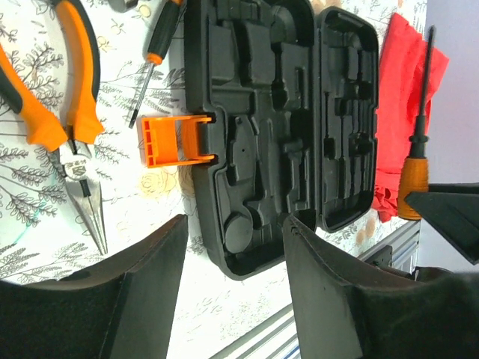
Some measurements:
Which vertical edge of the picture, left or right, is nearest to the screwdriver at (x=167, y=24)?
Left.
As the camera sees it, are both 'the gripper isn't right of the screwdriver at (x=167, y=24)' and 'the screwdriver at (x=167, y=24) isn't left of the gripper' true?
No.
